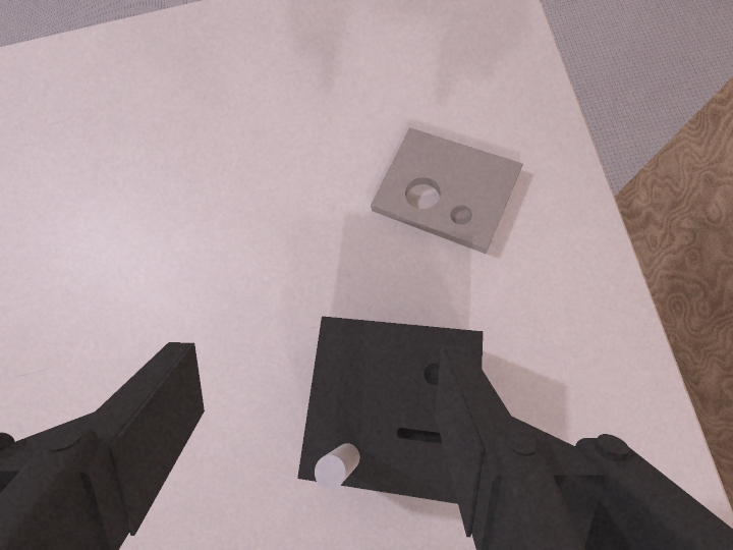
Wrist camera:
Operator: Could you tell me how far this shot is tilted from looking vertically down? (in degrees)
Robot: 18
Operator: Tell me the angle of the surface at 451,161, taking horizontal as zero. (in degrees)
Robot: 0
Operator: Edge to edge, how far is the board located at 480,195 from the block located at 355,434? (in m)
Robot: 0.056
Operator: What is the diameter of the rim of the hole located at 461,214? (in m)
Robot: 0.013
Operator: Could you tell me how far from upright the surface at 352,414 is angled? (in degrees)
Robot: 90
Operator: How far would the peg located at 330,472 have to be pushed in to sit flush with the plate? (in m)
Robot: 0.036
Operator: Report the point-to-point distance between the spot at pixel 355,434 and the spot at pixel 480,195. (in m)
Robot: 0.156
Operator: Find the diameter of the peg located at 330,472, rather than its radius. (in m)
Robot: 0.011
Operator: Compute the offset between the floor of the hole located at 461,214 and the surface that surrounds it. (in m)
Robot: 0.003
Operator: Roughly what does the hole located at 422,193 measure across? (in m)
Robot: 0.022
